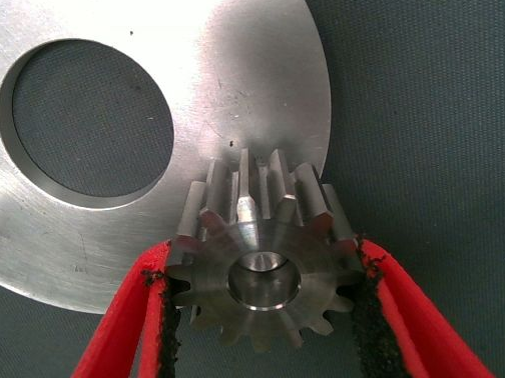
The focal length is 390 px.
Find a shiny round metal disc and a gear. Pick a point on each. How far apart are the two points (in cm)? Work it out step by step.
Shiny round metal disc: pixel (214, 11), depth ≈ 9.8 cm
Gear: pixel (264, 261), depth ≈ 8.7 cm
Gap in the image plane ≈ 6.2 cm
Depth gap = 9.8 - 8.7 = 1.1 cm
Straight-line distance = √(gap in the image plane² + depth gap²) = √(6.2² + 1.1²) = 6.3 cm
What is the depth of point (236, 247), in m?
0.078
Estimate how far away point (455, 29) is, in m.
0.103
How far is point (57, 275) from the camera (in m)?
0.130
